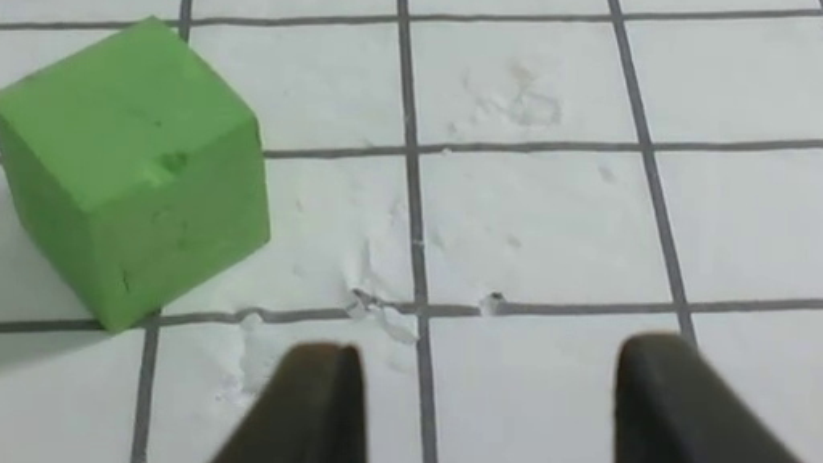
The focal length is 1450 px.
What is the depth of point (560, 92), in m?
0.307
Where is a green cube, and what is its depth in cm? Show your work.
Location: (131, 142)
Endpoints: (70, 57), (205, 279)
Span in pixels = √((205 - 70)² + (279 - 57)²) = 260 px
Physical span ≈ 4.7 cm
Distance = focal length · physical span / span in pixels = 1450 · 4.7 / 260 = 26.2 cm
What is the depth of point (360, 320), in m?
0.263
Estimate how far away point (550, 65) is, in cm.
31.3
